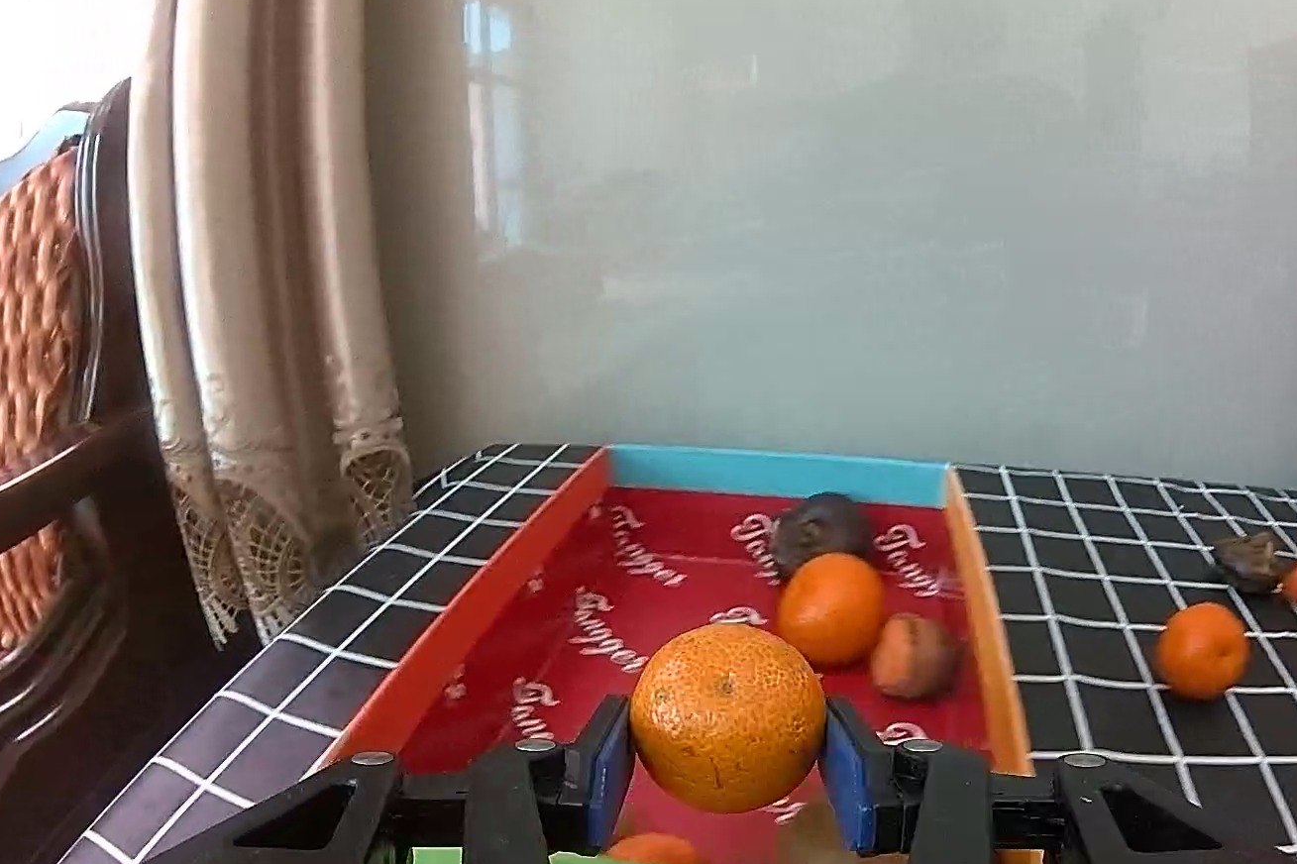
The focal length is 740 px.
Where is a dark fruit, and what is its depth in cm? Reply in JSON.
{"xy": [825, 524], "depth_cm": 33.4}
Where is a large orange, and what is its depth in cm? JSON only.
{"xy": [726, 707], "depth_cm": 11.8}
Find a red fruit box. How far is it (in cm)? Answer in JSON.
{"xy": [655, 542], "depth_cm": 37.6}
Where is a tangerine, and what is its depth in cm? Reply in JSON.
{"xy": [1205, 649], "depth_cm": 25.0}
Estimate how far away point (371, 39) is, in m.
0.471
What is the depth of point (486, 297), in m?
0.557
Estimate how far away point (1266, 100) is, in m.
0.373
